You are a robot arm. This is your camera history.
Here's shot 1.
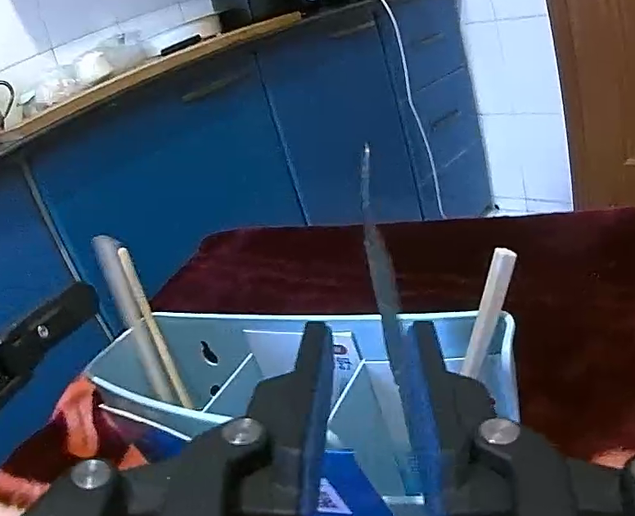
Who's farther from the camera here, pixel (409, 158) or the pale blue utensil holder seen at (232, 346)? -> pixel (409, 158)
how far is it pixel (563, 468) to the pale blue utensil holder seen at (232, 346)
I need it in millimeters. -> 197
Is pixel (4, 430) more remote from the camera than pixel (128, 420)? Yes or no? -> yes
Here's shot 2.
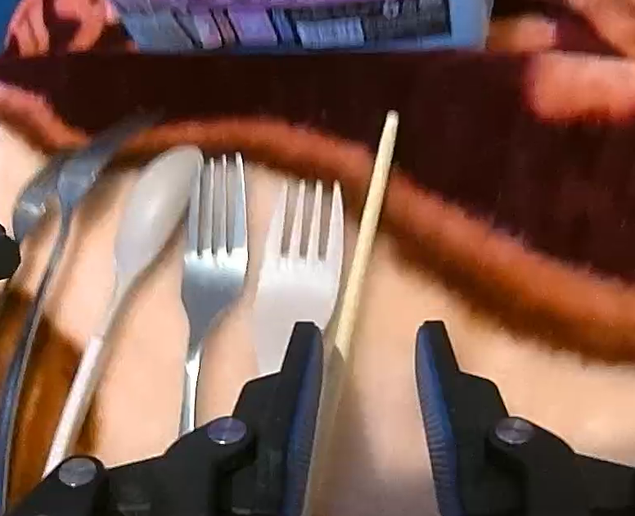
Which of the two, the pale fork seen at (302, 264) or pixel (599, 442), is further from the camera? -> pale fork seen at (302, 264)
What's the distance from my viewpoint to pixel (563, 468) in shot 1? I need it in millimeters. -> 67
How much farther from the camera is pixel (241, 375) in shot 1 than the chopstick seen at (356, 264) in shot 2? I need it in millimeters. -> 85
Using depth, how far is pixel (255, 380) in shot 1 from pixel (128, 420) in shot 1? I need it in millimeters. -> 65
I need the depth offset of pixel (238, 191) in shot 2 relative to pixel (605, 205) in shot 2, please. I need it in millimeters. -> 40
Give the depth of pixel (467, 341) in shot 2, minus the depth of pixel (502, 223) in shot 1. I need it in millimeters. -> -299
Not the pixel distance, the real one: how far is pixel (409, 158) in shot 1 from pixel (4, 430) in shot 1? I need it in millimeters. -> 1099
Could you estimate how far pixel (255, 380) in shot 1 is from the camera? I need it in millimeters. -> 238
